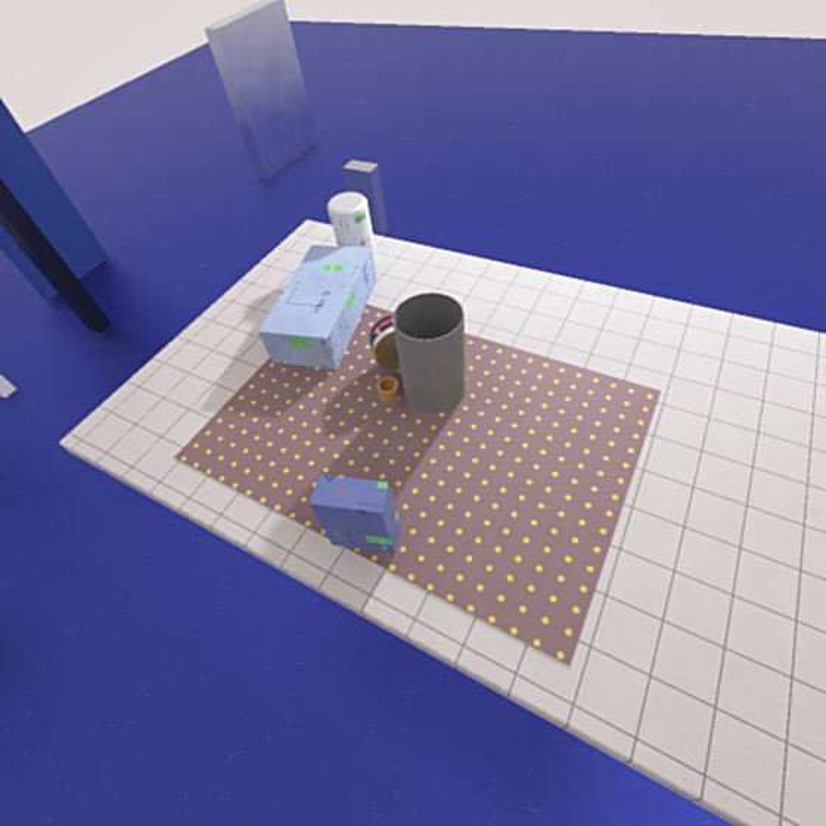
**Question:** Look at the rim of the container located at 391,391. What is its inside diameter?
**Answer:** Roughly 2 centimetres

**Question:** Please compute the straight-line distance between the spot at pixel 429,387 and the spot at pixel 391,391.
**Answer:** Roughly 7 centimetres

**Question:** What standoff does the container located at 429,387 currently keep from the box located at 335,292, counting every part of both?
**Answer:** Roughly 11 centimetres

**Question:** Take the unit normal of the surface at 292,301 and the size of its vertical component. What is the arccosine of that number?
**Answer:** Roughly 0 degrees

